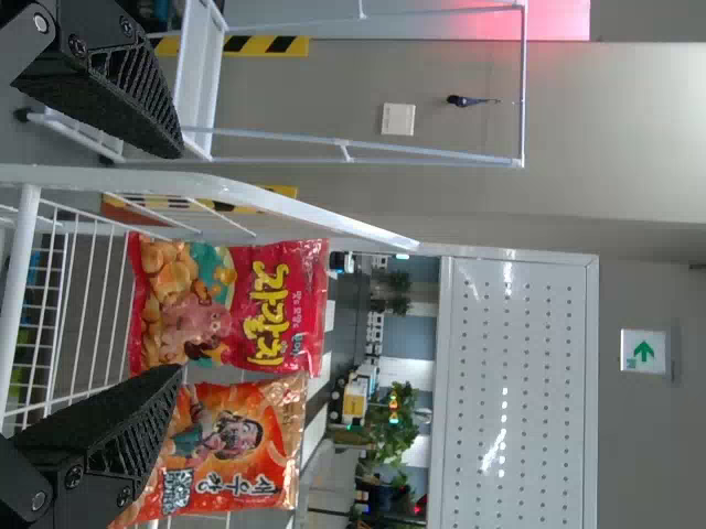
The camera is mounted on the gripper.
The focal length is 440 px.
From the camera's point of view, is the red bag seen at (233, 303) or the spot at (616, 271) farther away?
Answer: the spot at (616, 271)
